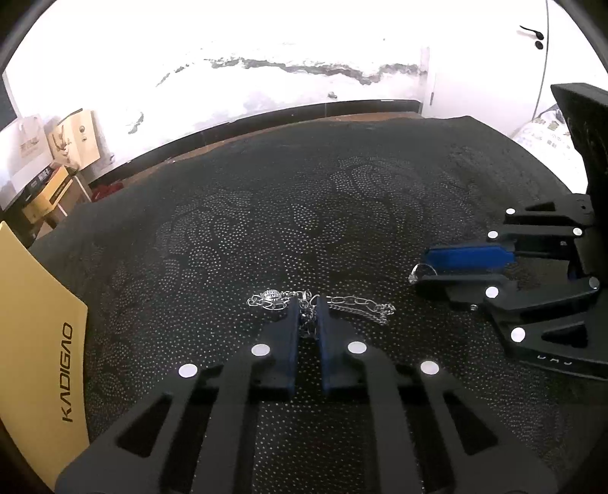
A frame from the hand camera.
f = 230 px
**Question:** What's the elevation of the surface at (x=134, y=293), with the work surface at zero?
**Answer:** Its height is 0 centimeters.

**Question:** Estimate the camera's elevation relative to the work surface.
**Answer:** It's 12 centimeters up.

